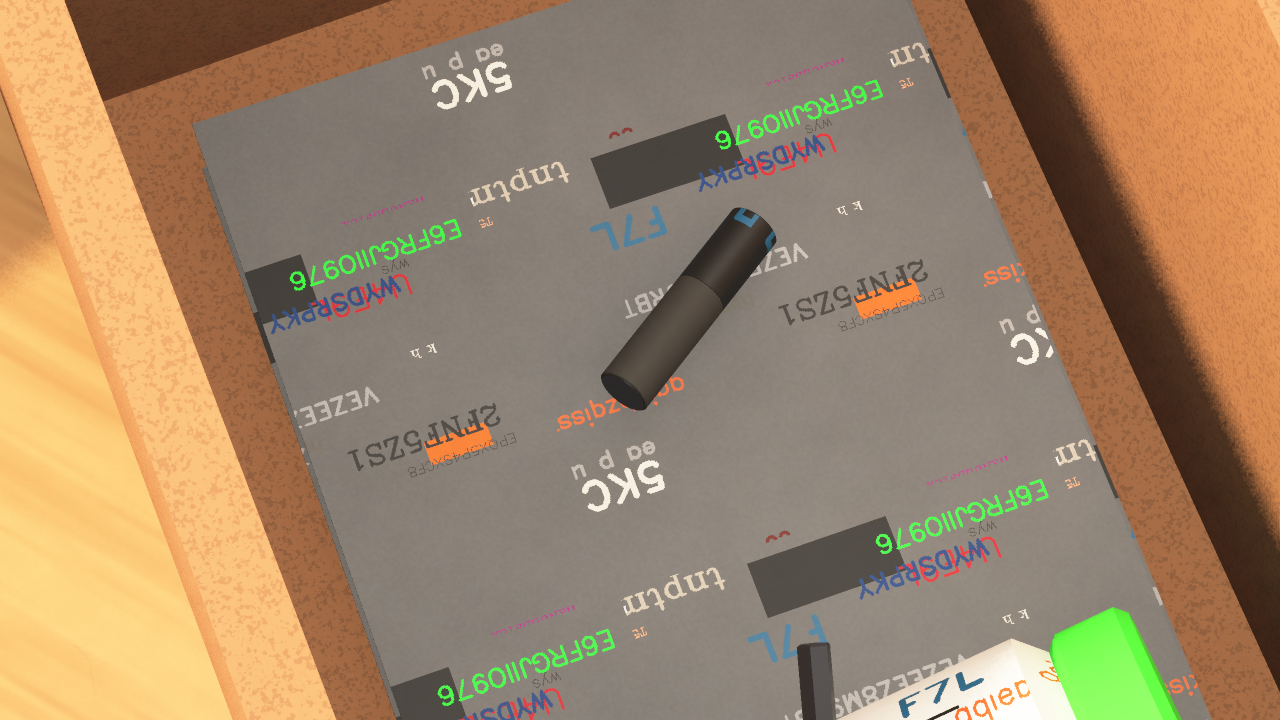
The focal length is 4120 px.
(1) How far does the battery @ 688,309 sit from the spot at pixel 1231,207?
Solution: From the spot at pixel 1231,207 to the battery @ 688,309 it is 11.5 centimetres.
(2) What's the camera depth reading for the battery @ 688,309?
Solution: Relative to the camera, the battery @ 688,309 sits at a depth of 77.1 centimetres.
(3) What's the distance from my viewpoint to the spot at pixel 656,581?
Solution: The distance between the camera and the spot at pixel 656,581 comes out to 76.8 centimetres.
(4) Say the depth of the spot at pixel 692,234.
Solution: In this image, the depth of the spot at pixel 692,234 is roughly 79.1 centimetres.
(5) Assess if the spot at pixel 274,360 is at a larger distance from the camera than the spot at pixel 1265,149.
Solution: yes
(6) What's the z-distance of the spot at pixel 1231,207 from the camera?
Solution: Along the camera's viewing axis, the spot at pixel 1231,207 is 70.5 centimetres out.
